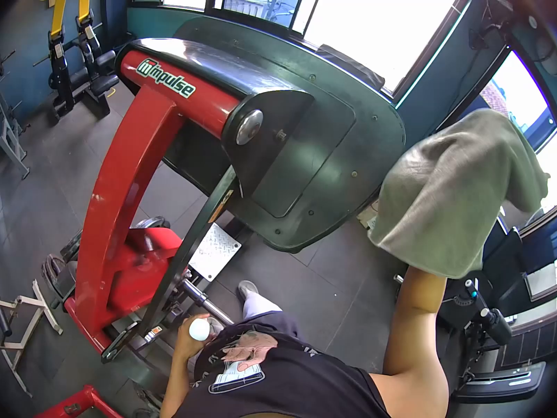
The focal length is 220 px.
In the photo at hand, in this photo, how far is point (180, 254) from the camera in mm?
444

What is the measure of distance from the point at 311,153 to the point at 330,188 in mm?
96

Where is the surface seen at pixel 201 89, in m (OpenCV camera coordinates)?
(-0.103, -0.163, 0.245)

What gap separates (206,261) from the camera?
1200 mm

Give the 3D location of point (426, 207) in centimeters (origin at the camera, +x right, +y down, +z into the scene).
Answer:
(19.6, -0.2, 23.6)

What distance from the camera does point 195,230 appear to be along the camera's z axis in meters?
0.440

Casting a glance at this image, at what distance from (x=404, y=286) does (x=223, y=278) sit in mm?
1290

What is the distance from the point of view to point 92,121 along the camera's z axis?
159.0 cm

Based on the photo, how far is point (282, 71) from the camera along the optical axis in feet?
1.482

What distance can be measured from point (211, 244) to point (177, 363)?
0.901 meters

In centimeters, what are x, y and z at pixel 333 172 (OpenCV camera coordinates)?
(13.3, -8.9, 50.4)

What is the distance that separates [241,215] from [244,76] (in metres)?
0.401

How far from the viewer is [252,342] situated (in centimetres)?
39.2

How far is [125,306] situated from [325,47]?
178.7cm

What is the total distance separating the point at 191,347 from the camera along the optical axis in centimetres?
40.3

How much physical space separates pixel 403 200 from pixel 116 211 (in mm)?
521

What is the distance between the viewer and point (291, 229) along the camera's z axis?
0.574 meters

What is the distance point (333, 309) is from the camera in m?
1.551
